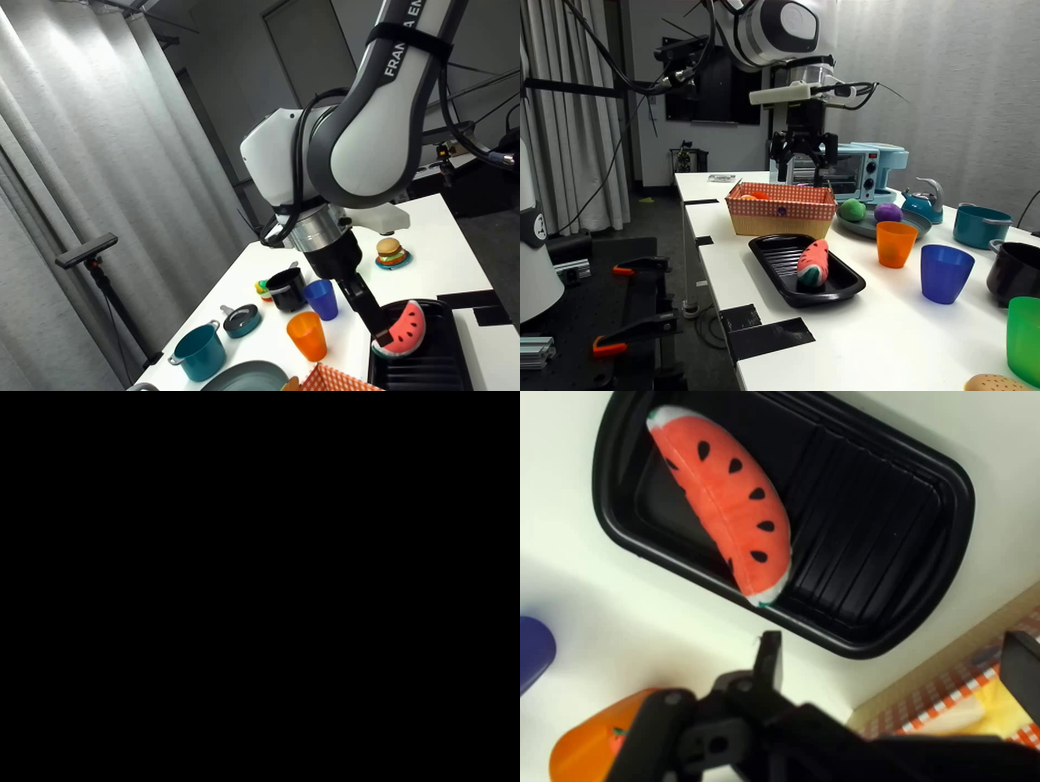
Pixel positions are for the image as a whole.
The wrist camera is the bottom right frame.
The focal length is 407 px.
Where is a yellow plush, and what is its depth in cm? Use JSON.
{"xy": [1000, 713], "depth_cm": 26.2}
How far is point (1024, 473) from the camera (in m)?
0.291
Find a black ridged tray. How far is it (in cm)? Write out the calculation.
Location: (868, 535)
Edge pixels: (605, 411), (951, 582)
Apparent size = sqrt((951 - 605)^2 + (582 - 411)^2) = 386 px
Physical size ≈ 25.9 cm
Distance from the camera = focal length * physical size / apparent size = 407 * 25.9 / 386 = 27.3 cm
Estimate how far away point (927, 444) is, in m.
0.291
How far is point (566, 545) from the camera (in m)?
0.322
